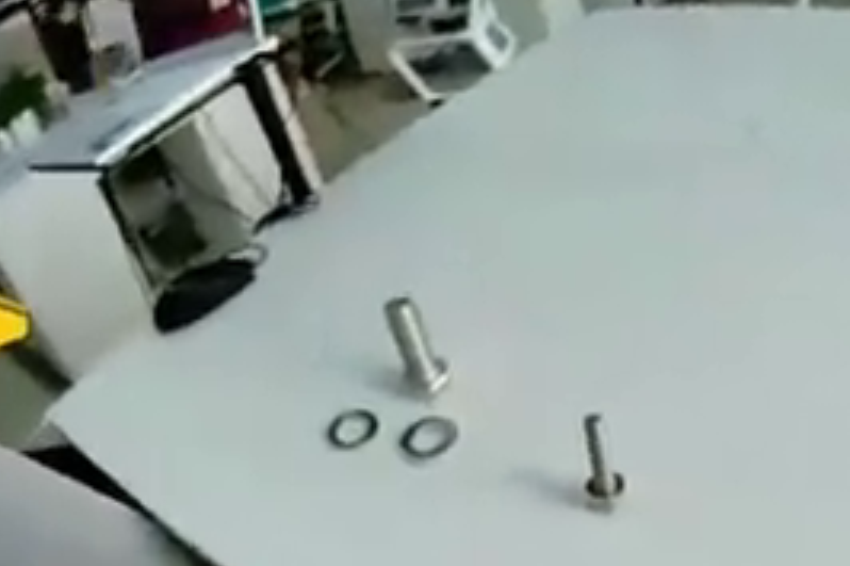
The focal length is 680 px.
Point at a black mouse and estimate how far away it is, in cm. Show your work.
Position in the image: (206, 283)
Opposite edges: (154, 314), (257, 262)
Apparent span = sqrt((257 - 154)^2 + (314 - 262)^2) = 115 px
Physical span: about 11.3 cm
Depth = focal length * physical span / apparent span = 680 * 11.3 / 115 = 66.8 cm
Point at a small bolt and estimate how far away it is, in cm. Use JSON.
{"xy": [605, 487], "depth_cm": 31.7}
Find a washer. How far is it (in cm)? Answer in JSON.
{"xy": [432, 433], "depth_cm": 40.7}
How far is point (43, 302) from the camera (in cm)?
185.5
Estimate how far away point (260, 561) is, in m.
0.367
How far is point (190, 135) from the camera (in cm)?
225.6
